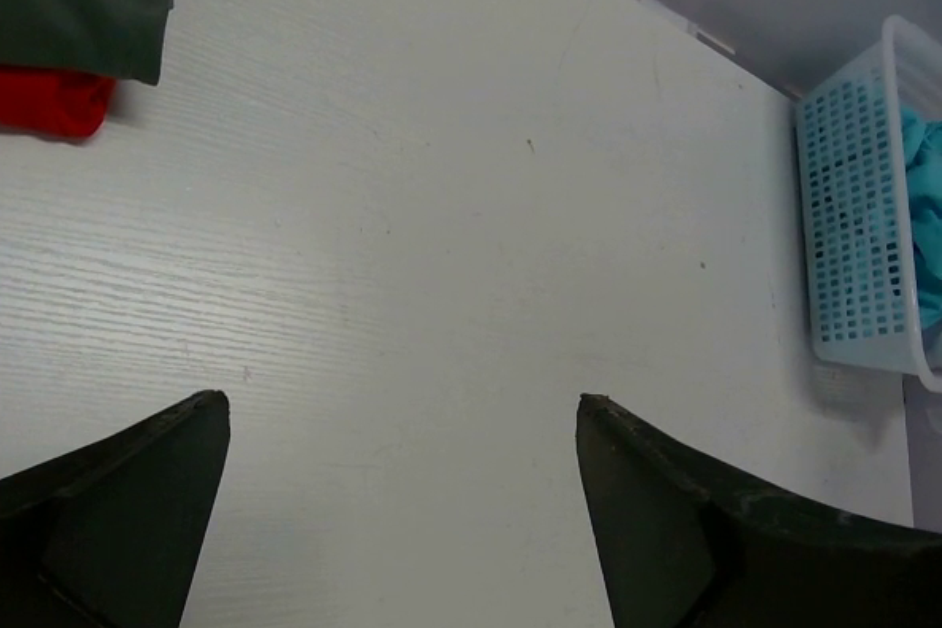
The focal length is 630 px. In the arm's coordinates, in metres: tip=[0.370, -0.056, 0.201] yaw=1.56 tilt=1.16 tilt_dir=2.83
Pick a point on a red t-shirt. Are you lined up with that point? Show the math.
Red t-shirt: at (5, 100)
Spot straight below the gripper: (199, 428)
Gap right in the image ~ -0.094 m
Gap up in the image ~ 0.133 m
Image right, in the arm's axes = (cos(yaw), sin(yaw)) = (cos(1.56), sin(1.56)) = (0.011, 1.000)
Image up, in the arm's axes = (-sin(yaw), cos(yaw)) = (-1.000, 0.011)
Move = gap right * image right + gap up * image up = -0.094 * (0.011, 1.000) + 0.133 * (-1.000, 0.011) = (-0.134, -0.093) m
Target = tip + move = (0.370, -0.056) + (-0.134, -0.093) = (0.236, -0.149) m
Distance to move = sqrt((-0.134)**2 + (-0.093)**2) = 0.163 m
Lined up (within 0.02 m)? 0.163 >= 0.02, so no
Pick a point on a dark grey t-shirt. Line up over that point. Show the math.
Dark grey t-shirt: at (37, 3)
Spot straight below the gripper: (199, 428)
Gap right in the image ~ -0.087 m
Gap up in the image ~ 0.154 m
Image right, in the arm's axes = (cos(yaw), sin(yaw)) = (cos(1.56), sin(1.56)) = (0.011, 1.000)
Image up, in the arm's axes = (-sin(yaw), cos(yaw)) = (-1.000, 0.011)
Move = gap right * image right + gap up * image up = -0.087 * (0.011, 1.000) + 0.154 * (-1.000, 0.011) = (-0.155, -0.085) m
Target = tip + move = (0.370, -0.056) + (-0.155, -0.085) = (0.215, -0.141) m
Distance to move = sqrt((-0.155)**2 + (-0.085)**2) = 0.177 m
Lined up before the move (within 0.02 m)? 0.177 >= 0.02, so no
